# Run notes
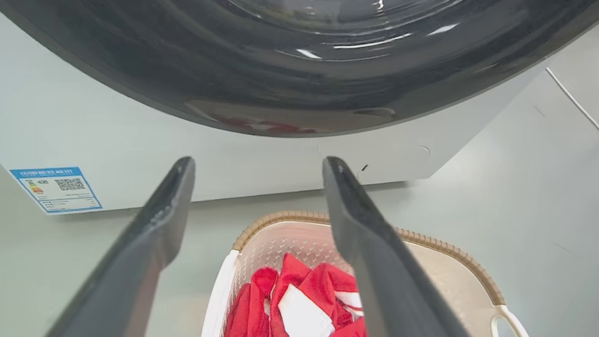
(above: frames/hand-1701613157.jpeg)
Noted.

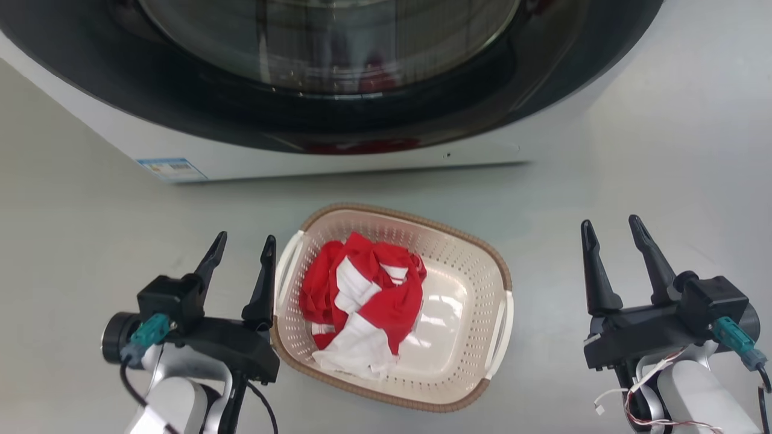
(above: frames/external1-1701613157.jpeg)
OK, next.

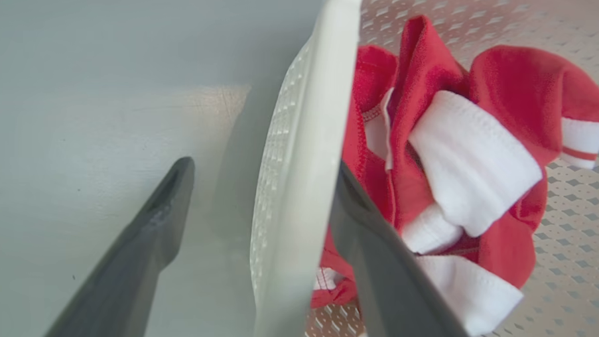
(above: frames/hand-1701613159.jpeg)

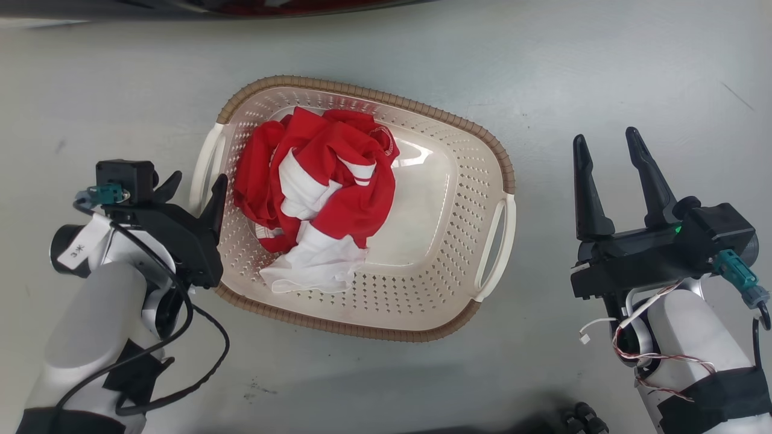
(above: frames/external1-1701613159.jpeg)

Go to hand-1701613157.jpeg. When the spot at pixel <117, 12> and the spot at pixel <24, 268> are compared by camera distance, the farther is the spot at pixel <24, 268>.
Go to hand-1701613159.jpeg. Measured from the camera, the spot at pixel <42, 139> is 177 mm away.
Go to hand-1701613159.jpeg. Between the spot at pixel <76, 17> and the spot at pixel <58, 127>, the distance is 69 mm.
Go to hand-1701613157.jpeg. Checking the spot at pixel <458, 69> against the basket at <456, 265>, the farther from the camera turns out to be the basket at <456, 265>.
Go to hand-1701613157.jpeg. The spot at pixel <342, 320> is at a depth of 352 mm.
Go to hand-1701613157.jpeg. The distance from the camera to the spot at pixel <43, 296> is 347 mm.
